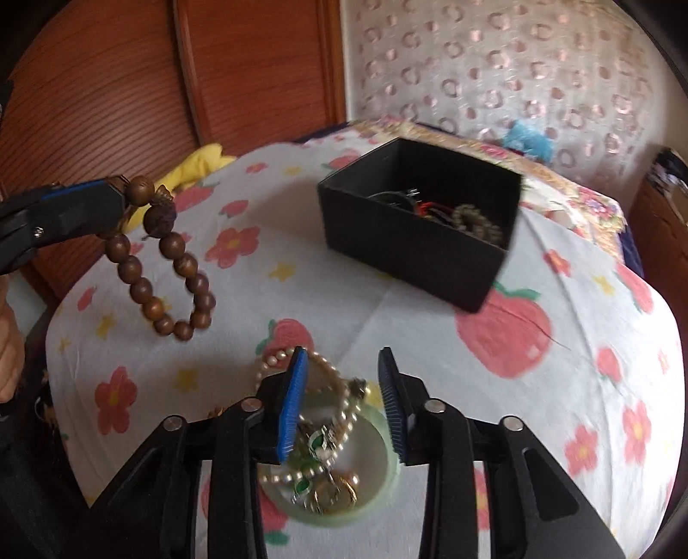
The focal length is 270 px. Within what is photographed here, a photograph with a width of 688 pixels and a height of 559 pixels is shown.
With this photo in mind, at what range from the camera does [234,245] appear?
0.732 ft

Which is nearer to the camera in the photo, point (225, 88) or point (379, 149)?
point (379, 149)

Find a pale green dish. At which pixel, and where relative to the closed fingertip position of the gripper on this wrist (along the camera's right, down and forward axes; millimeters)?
(378, 485), offset (16, 58, -28)

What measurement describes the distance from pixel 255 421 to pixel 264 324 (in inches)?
4.03

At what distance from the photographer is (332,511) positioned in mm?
92

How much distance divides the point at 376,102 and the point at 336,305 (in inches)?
88.82

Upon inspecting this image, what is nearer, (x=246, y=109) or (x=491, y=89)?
(x=246, y=109)

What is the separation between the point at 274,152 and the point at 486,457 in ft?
1.428

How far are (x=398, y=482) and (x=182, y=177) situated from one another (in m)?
0.672

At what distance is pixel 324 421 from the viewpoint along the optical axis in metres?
0.125

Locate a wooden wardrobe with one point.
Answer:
[150, 85]

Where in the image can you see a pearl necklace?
[352,416]

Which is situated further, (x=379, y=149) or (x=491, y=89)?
(x=491, y=89)

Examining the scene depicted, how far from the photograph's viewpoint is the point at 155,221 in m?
0.086

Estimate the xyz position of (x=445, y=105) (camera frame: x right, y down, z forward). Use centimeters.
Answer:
(76.0, -136.2, 150.9)

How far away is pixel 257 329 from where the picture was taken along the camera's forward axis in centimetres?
16.6

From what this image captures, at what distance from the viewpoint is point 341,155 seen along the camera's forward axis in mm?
335

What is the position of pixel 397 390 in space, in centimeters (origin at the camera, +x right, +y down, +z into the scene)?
(1.9, 3.6, 8.8)

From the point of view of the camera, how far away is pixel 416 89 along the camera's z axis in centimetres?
153.1

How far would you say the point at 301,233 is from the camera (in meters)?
0.226
